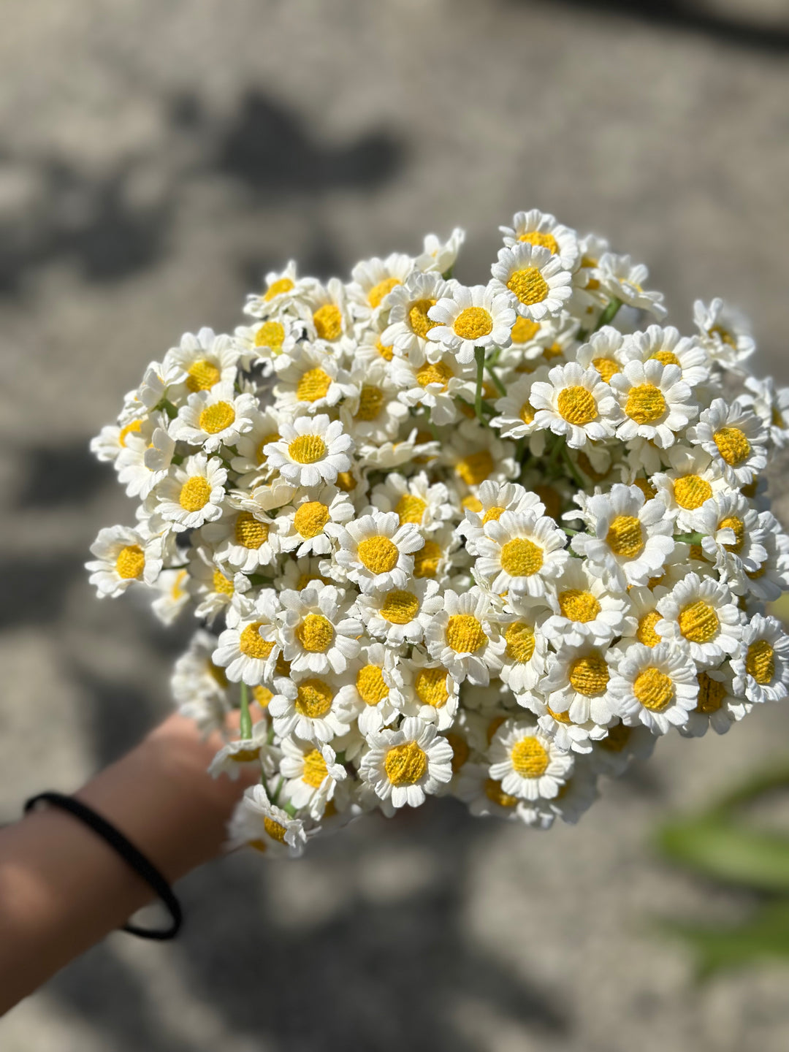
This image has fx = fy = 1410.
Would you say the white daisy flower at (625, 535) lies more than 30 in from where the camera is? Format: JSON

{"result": false}

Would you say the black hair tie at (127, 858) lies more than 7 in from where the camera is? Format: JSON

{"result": true}

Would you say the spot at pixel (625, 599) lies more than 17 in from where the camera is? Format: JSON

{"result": false}

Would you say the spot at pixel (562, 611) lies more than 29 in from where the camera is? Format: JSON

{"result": false}

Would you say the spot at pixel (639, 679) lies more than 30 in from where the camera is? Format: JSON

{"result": false}

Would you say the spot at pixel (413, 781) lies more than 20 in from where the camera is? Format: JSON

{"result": false}

